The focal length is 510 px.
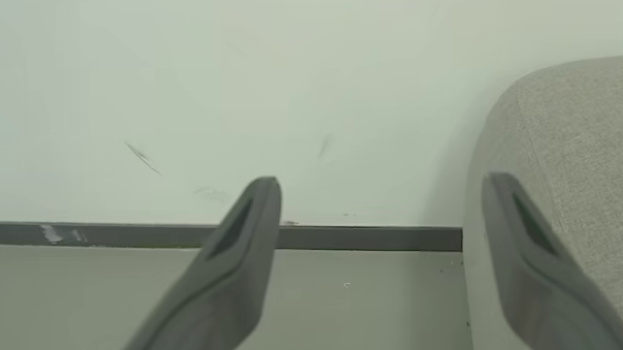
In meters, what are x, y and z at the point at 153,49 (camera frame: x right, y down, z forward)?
(-0.174, -0.140, 0.598)

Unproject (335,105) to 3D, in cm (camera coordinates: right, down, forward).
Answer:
(3.0, -8.0, 59.7)

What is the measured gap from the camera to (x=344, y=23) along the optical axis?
538 millimetres

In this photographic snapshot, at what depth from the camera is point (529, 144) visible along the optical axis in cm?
37.4

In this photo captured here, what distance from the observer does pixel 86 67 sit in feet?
2.058

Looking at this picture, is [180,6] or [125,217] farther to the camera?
[125,217]

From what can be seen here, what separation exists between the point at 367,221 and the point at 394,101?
19.2 cm

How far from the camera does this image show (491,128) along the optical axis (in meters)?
0.460

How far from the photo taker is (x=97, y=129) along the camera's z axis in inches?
26.79

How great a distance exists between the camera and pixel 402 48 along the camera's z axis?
1.775 ft

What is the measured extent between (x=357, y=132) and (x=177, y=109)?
22.2cm

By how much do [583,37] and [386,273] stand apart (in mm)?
371

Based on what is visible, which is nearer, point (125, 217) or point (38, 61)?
point (38, 61)

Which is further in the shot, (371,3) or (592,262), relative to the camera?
(371,3)

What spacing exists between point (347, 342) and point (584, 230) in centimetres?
38.7

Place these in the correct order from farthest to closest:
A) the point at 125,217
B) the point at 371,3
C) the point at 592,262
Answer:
1. the point at 125,217
2. the point at 371,3
3. the point at 592,262

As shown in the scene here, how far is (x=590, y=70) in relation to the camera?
41.6 centimetres

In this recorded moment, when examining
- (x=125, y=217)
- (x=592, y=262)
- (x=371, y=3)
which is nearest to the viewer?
(x=592, y=262)

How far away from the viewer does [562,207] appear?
30.5 centimetres

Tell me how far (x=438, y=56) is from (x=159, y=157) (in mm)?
381

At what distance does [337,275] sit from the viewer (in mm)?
700

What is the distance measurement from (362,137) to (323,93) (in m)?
0.072

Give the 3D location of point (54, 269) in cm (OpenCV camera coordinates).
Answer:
(-37.7, 14.1, 77.4)
